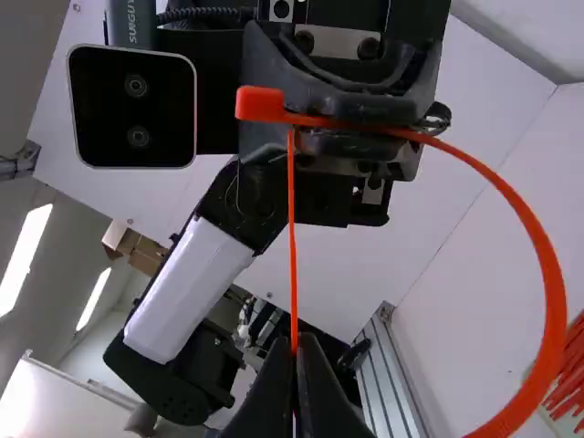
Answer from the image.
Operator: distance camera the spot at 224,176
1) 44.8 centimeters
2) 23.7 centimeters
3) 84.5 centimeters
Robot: 2)
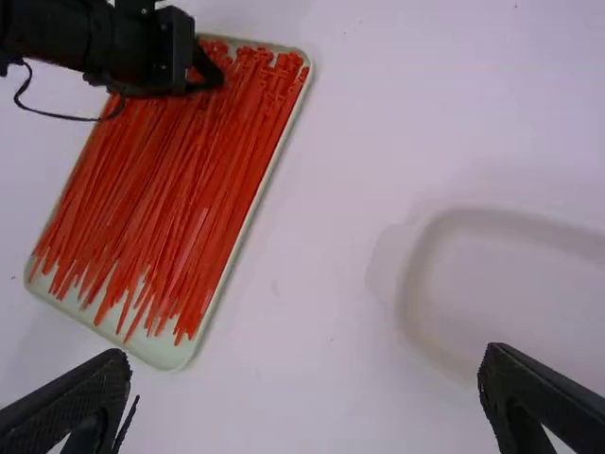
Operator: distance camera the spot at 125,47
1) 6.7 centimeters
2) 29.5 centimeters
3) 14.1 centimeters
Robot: 2)
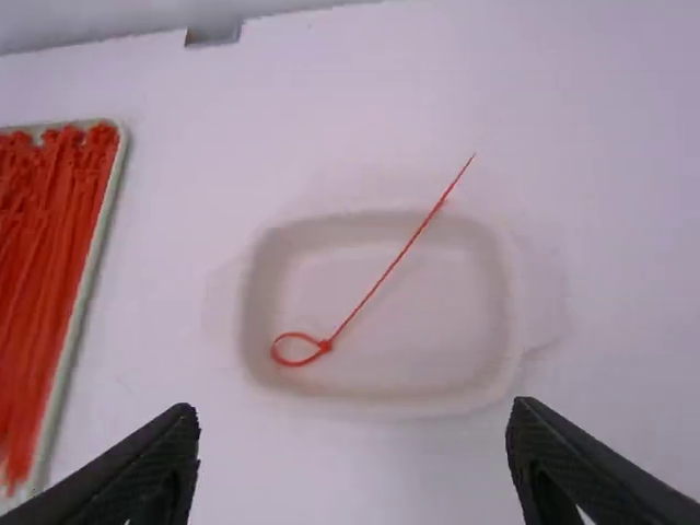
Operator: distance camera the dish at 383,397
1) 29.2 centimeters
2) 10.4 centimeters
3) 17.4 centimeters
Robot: 1)
